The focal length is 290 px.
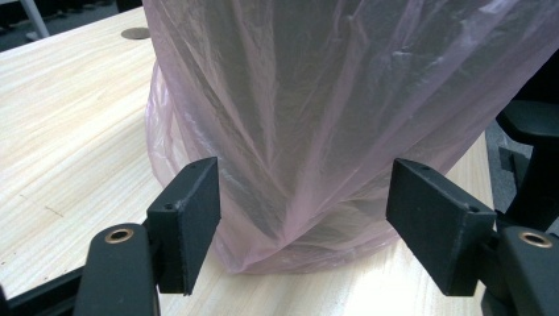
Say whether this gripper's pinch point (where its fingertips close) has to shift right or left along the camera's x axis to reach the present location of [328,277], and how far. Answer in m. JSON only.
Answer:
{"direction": "right", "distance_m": 0.025}

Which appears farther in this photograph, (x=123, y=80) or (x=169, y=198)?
(x=123, y=80)

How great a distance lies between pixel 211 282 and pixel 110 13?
2.637m

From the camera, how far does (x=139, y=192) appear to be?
0.237 meters

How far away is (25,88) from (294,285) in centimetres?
36.4

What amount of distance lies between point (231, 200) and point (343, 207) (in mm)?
61

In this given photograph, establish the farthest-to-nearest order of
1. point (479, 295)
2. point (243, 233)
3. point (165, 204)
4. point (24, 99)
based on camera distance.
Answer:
point (24, 99), point (479, 295), point (243, 233), point (165, 204)

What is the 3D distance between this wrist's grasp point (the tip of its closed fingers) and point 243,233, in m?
0.058

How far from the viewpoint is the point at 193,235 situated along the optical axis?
0.247 ft

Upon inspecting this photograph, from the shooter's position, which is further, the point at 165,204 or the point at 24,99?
the point at 24,99

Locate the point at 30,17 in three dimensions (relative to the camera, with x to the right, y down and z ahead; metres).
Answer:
(-1.459, -0.825, 1.671)

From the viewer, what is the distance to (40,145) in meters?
0.263

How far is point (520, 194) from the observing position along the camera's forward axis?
493 mm

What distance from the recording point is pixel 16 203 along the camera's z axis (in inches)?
8.63

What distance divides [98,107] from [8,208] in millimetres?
135

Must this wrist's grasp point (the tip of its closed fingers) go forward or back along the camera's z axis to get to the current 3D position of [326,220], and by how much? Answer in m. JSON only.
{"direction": "forward", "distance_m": 0.049}

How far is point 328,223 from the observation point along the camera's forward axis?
6.45 inches

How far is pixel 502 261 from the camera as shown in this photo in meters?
0.061

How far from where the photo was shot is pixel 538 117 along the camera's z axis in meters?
0.395

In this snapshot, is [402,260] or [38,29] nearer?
[402,260]

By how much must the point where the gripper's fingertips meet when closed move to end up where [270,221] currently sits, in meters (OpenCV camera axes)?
(-0.014, 0.024, 0.027)

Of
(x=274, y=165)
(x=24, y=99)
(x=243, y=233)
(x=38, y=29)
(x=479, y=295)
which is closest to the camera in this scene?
(x=274, y=165)

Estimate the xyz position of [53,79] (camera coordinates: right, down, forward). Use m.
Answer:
(-0.272, -0.095, 0.341)

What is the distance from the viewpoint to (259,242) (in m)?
0.147

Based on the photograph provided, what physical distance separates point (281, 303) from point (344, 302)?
0.140 feet

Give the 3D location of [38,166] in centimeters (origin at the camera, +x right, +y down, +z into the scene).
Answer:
(-20.9, 0.7, 24.6)

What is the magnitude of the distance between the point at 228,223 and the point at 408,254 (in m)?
0.147
